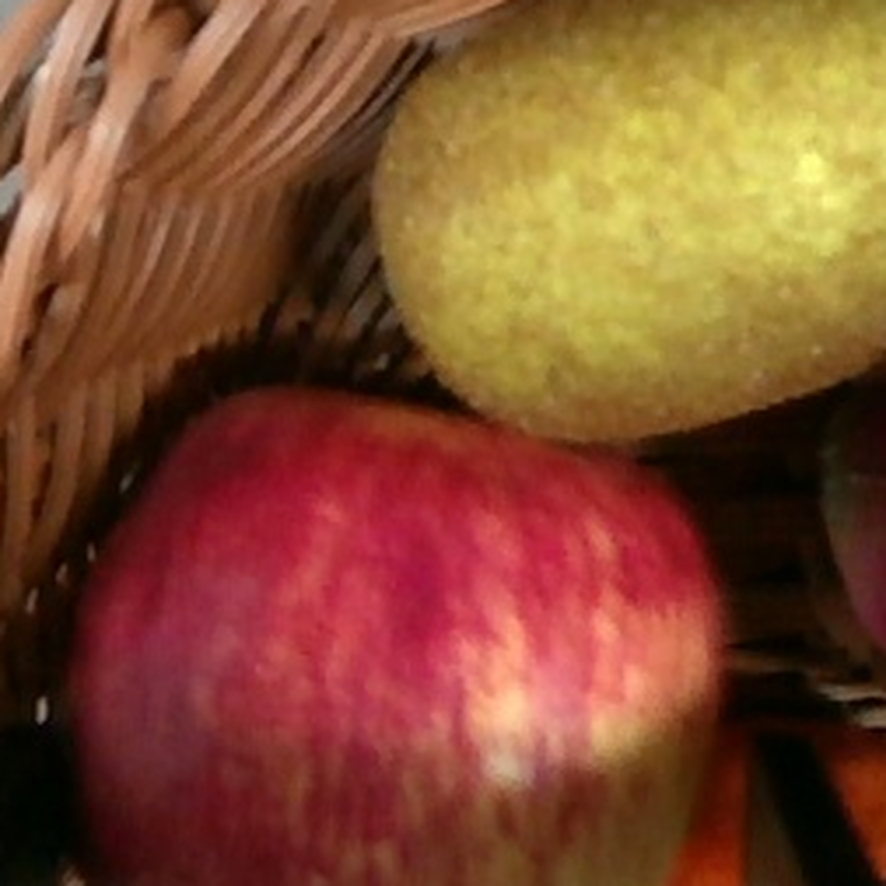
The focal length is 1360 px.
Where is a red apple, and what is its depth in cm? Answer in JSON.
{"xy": [390, 688], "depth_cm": 12.2}
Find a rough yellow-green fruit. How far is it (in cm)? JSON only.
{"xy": [716, 176], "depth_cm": 11.3}
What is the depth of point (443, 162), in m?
0.123
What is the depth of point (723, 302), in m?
0.117
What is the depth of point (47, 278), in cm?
11.9
